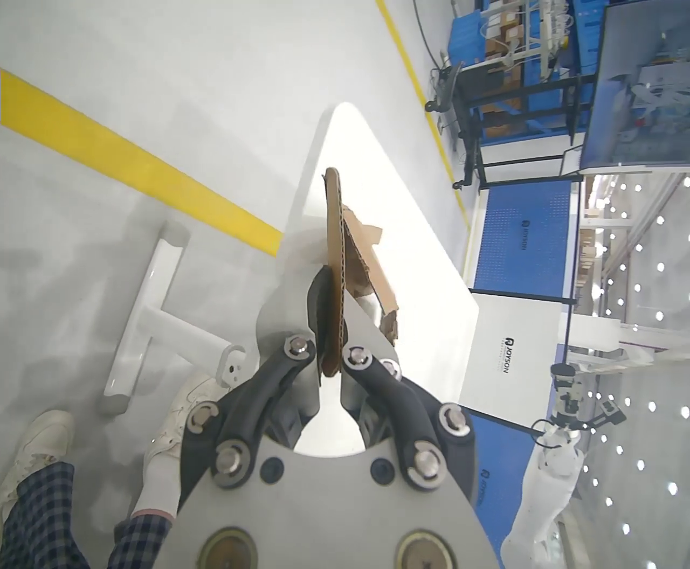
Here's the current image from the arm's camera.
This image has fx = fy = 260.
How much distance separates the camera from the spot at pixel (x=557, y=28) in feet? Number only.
5.3

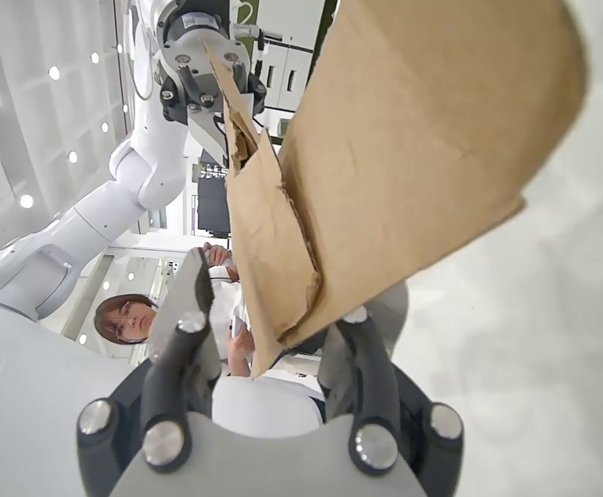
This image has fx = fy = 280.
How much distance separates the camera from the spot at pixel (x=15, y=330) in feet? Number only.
1.0

